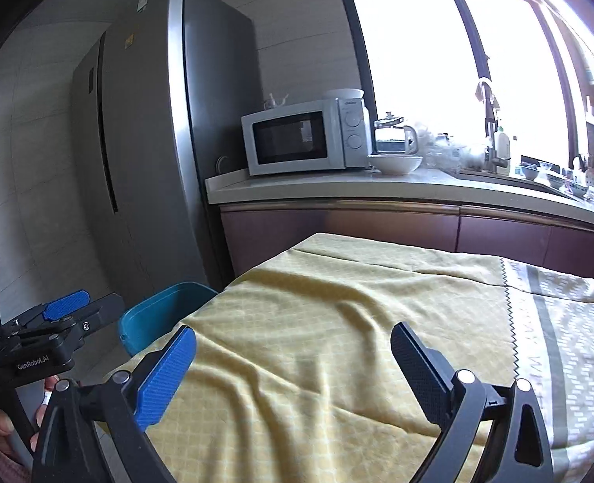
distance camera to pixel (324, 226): 65.5cm
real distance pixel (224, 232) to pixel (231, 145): 35.7cm
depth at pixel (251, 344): 22.2cm
